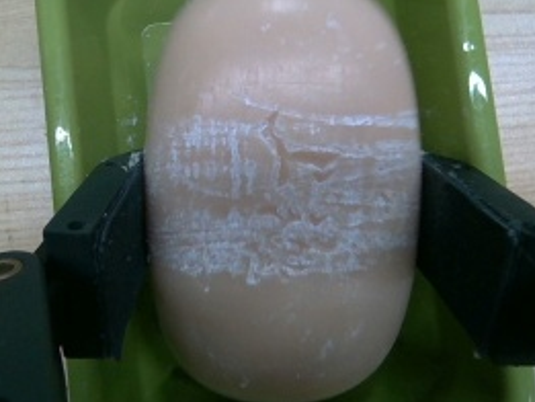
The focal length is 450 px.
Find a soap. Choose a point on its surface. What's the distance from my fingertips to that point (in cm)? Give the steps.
Where the fingertips would meet: pixel (275, 184), depth ≈ 11.2 cm
Soap: pixel (281, 142), depth ≈ 7.0 cm
Forward = object depth − fingertip depth = 7.0 − 11.2 = -4.2 cm
Right of the fingertips ≈ -0.3 cm
Down from the fingertips ≈ -0.7 cm
Straight-line distance = √(forward² + right² + down²) = √((-4.2)² + (-0.3)² + (-0.7)²) = 4.3 cm
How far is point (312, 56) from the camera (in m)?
0.071
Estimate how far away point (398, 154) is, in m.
0.074
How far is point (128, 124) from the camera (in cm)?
10.4
